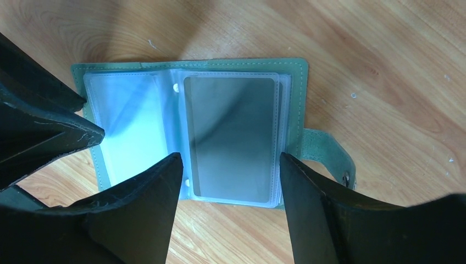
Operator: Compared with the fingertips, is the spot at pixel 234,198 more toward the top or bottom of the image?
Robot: Bottom.
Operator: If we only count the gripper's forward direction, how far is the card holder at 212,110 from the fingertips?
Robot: 0.9 inches.
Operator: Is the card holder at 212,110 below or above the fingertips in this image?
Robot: Above.
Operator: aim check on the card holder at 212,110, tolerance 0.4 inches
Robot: No.
